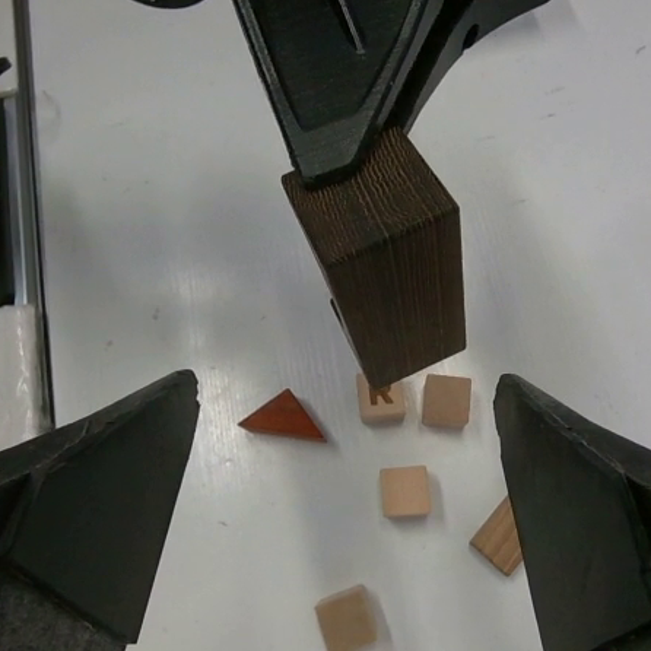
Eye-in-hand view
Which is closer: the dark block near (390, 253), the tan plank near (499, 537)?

the dark block

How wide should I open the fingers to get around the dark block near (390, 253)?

2.9 cm

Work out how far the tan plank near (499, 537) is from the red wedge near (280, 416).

16.1 cm

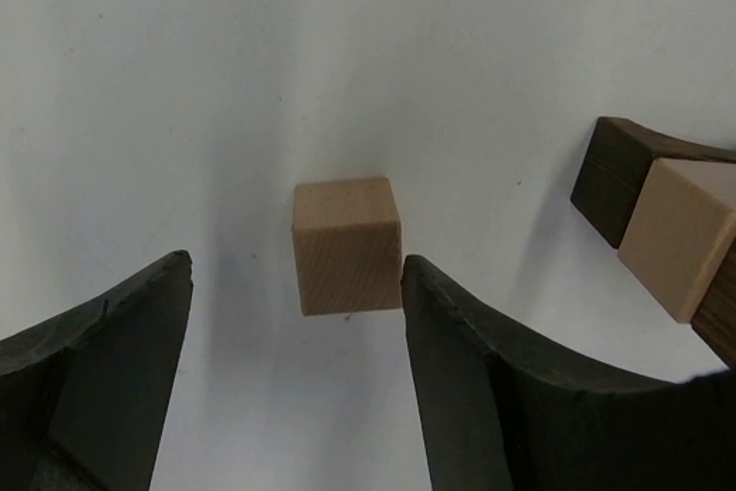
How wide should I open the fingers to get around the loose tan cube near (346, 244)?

2.9 cm

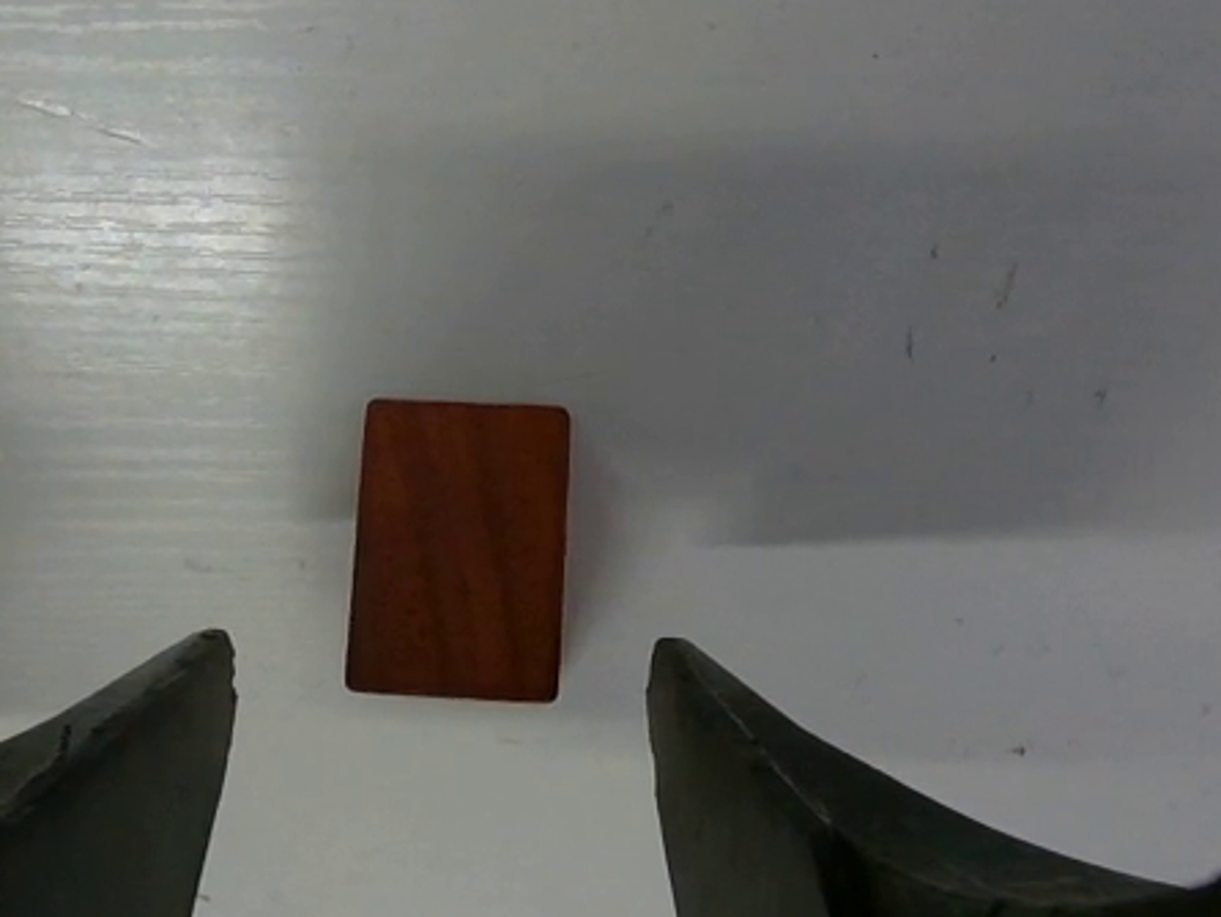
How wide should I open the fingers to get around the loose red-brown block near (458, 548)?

2.8 cm

